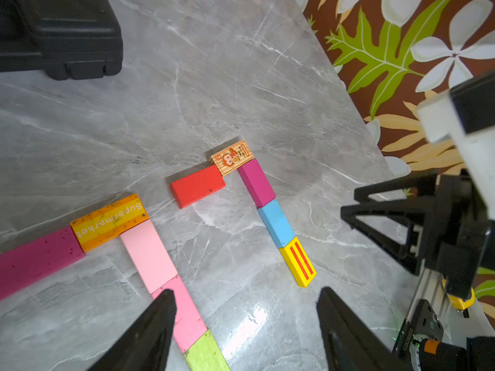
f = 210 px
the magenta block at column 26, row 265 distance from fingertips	18 centimeters
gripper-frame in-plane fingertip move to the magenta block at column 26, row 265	left: 17 centimeters, down: 4 centimeters
